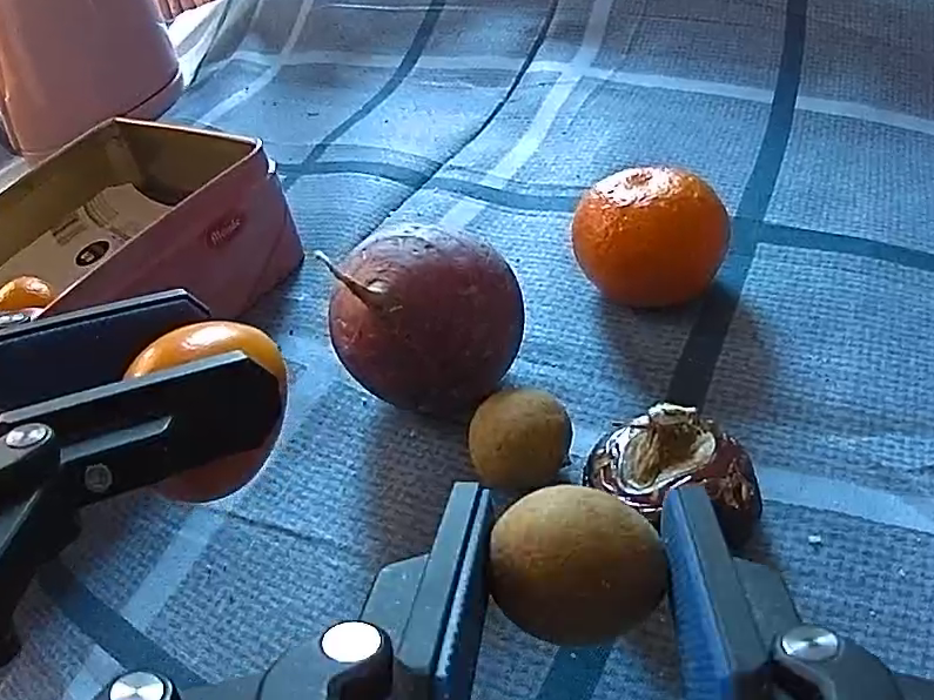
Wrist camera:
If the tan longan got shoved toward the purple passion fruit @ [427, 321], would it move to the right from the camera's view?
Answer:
no
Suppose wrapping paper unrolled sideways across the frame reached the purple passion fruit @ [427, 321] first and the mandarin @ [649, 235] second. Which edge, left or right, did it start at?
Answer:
left
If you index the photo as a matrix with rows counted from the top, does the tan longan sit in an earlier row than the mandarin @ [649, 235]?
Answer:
no
